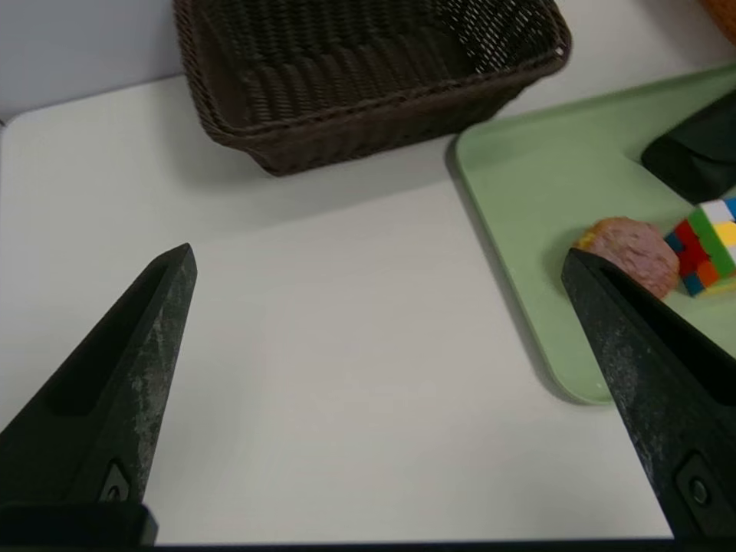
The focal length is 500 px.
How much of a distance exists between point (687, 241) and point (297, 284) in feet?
1.014

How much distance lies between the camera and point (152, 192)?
452 millimetres

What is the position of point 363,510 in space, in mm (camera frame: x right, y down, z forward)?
(-4, 163, 340)

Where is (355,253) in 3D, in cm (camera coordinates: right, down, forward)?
(-1.1, -1.9, 42.4)

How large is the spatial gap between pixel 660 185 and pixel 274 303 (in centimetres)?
35.5

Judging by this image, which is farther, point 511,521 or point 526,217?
point 526,217

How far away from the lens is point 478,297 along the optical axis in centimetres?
40.7

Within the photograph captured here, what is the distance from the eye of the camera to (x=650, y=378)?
0.298 ft

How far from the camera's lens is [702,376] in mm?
88

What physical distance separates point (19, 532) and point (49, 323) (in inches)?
16.21

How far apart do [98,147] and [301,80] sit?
21.3 cm

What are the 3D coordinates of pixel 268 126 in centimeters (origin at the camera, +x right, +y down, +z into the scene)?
(-7.3, -10.9, 36.0)

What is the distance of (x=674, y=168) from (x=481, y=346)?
0.776 feet

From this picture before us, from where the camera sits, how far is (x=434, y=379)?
1.242 feet

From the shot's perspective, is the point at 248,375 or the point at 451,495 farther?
the point at 248,375

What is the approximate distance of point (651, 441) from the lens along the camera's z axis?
9.2 cm

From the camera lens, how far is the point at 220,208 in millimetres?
444

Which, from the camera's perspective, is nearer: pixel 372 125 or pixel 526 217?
pixel 372 125

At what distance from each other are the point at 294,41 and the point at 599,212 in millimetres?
335

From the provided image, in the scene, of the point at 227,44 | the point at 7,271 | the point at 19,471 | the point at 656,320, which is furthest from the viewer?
the point at 227,44

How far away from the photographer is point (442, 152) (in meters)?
0.469

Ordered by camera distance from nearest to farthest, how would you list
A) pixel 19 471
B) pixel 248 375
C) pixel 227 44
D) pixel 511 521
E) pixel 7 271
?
pixel 19 471 → pixel 511 521 → pixel 248 375 → pixel 7 271 → pixel 227 44

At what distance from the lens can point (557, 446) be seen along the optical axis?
35.8 centimetres
